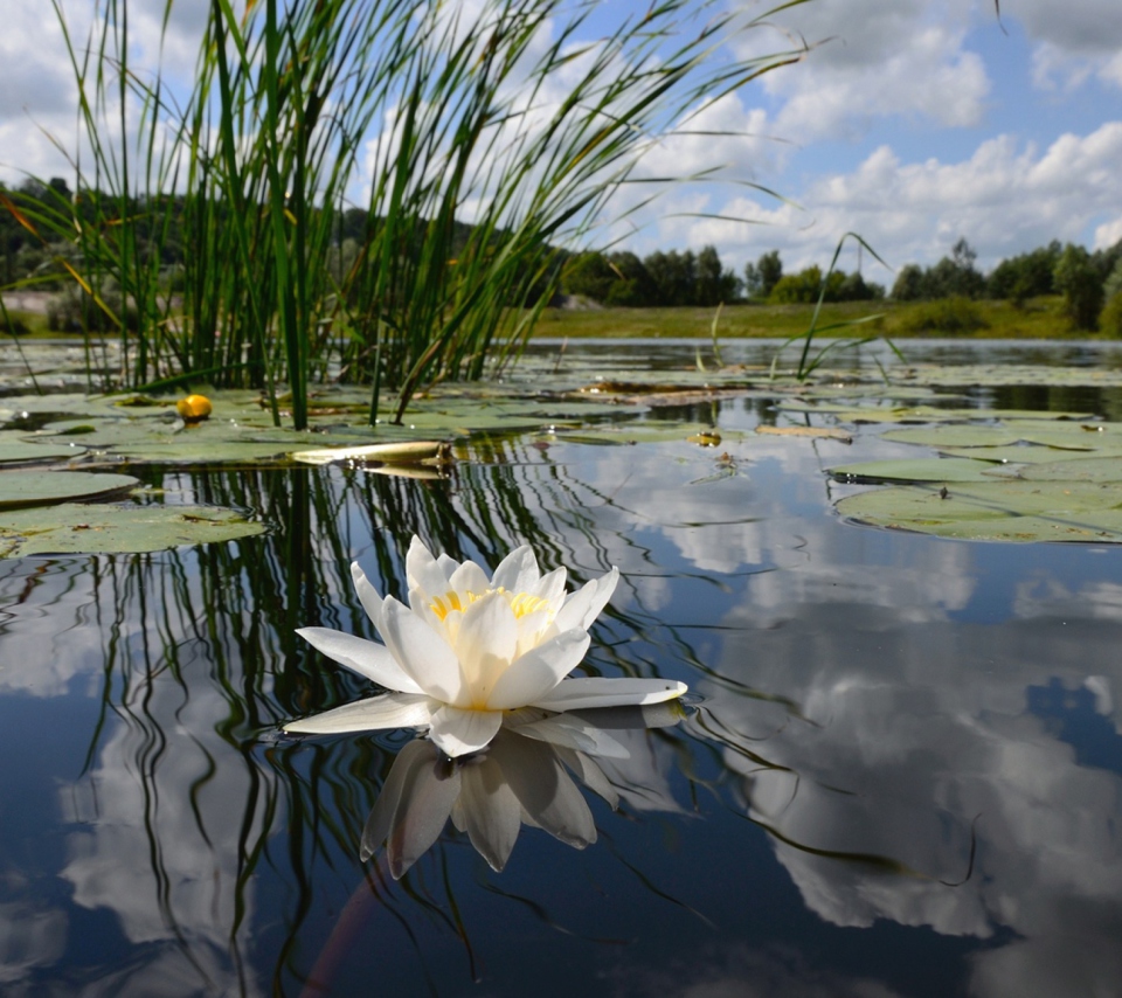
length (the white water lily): 0.125 m.
